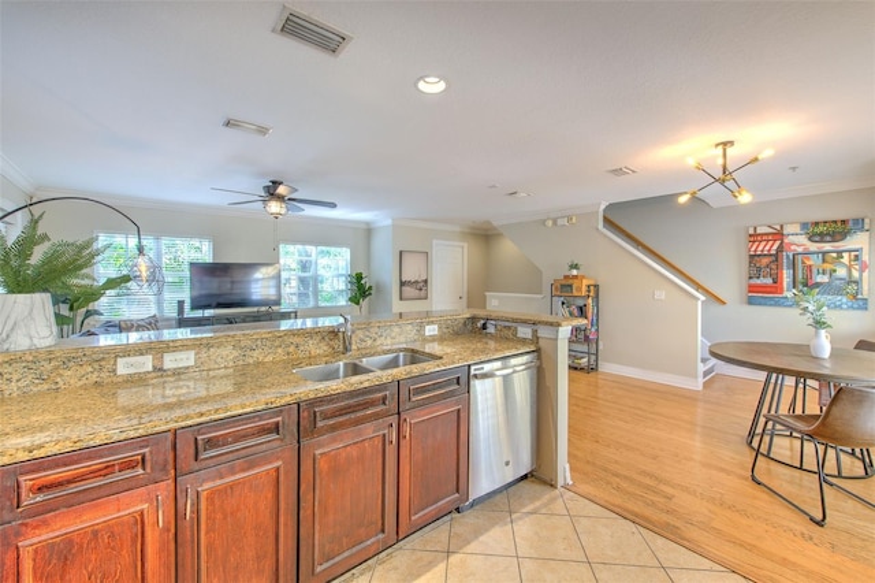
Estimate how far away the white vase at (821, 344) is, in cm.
284.0
